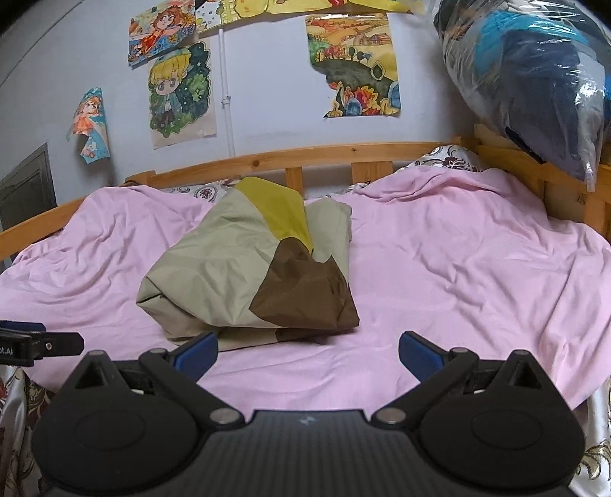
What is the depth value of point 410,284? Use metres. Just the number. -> 0.391
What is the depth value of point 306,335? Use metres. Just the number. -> 0.319
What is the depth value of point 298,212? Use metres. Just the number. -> 0.454
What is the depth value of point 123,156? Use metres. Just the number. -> 0.872
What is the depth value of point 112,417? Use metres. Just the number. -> 0.043
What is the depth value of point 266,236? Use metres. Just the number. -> 0.432
